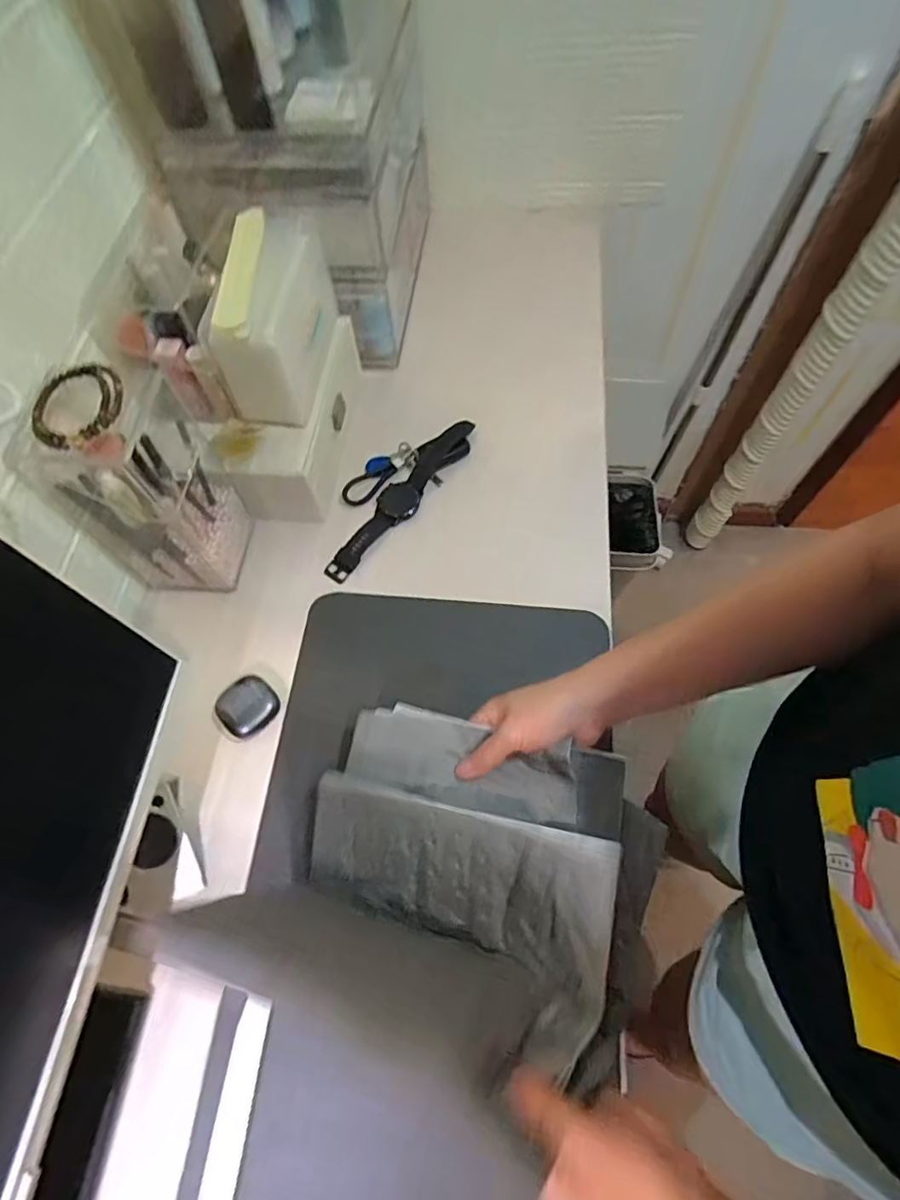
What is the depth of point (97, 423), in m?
0.409
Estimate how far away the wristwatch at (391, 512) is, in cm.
62.0
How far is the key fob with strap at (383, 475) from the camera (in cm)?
62.7
